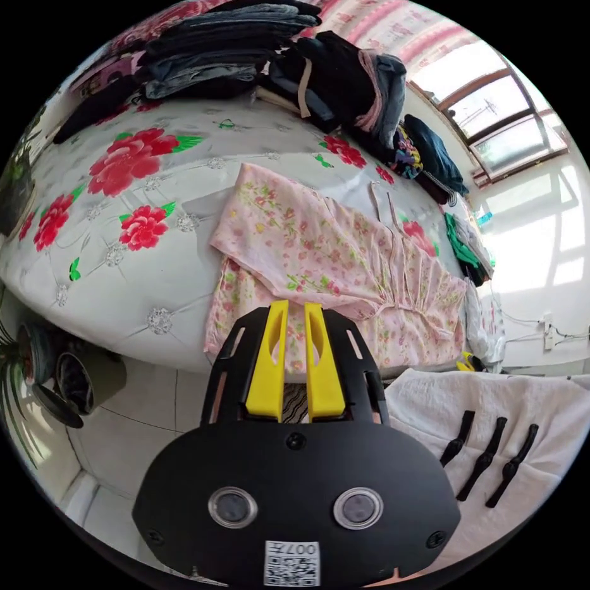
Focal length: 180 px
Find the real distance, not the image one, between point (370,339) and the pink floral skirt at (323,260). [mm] 150
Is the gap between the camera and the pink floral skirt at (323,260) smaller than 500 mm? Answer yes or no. Yes.
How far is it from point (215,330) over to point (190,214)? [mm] 166
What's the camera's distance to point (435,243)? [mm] 482
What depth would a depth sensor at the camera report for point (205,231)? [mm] 215
